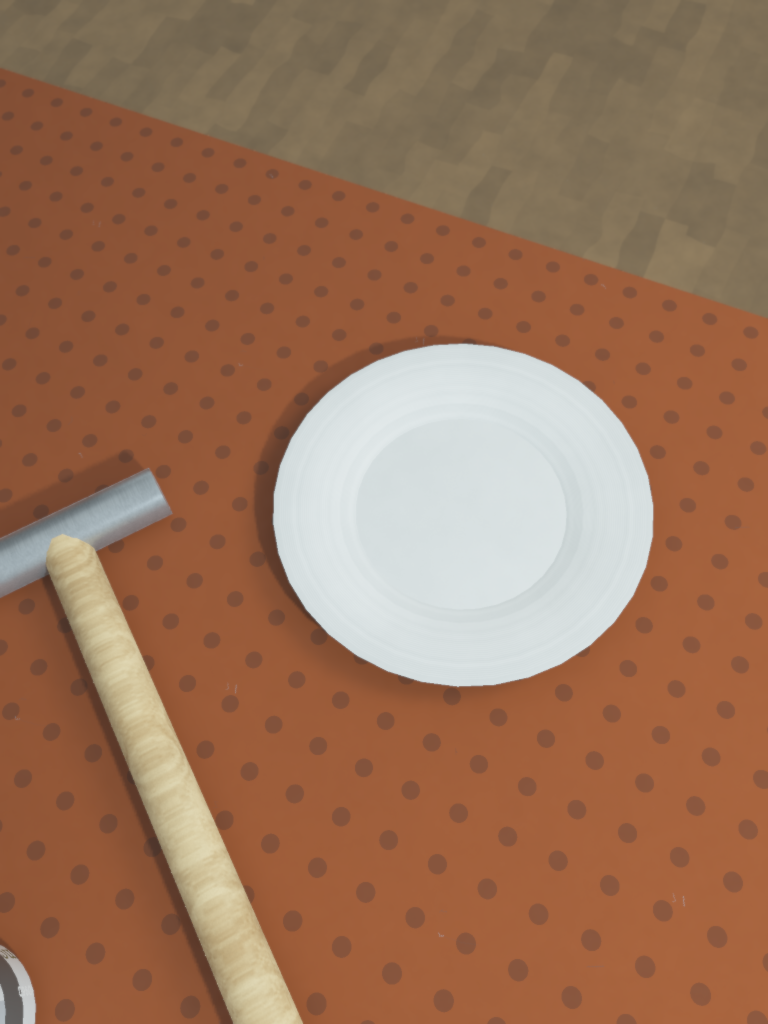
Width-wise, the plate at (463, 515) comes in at 19.1 cm.
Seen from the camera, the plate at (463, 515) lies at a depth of 47.1 cm.
